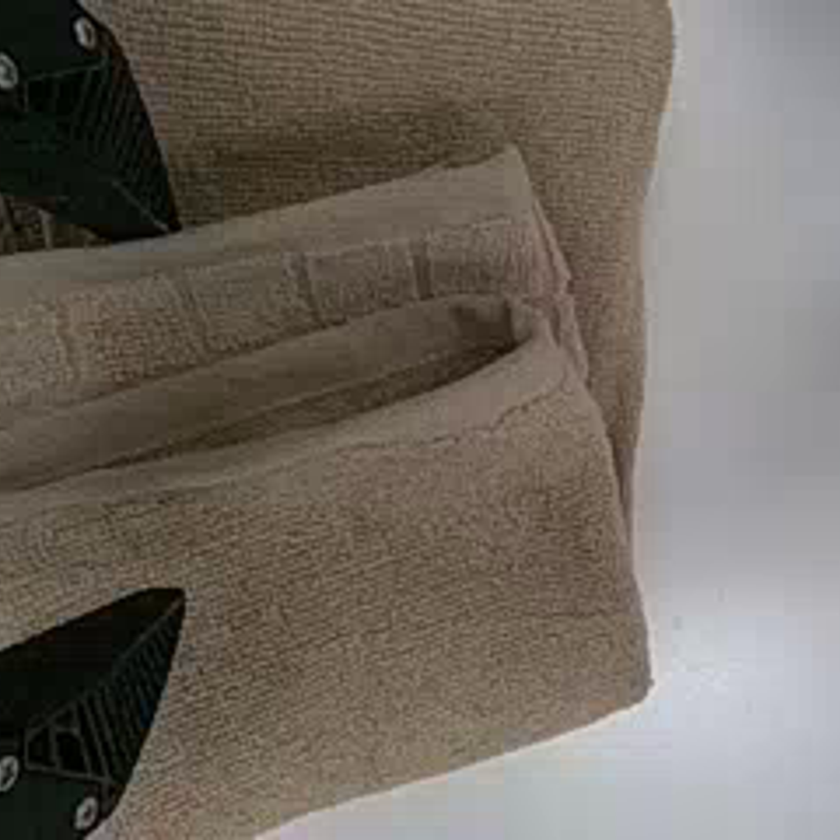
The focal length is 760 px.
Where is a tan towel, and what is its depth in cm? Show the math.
Pixel: (393, 540)
Opposite edges: (231, 446), (388, 785)
Size in the image = √((388 − 231)² + (785 − 446)²) = 374 px
Real size ≈ 11.2 cm
Distance from the camera = focal length × real size / size in the image = 760 × 11.2 / 374 = 22.8 cm
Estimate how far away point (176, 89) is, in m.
0.20
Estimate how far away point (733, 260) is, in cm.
26.2
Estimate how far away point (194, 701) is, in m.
0.21
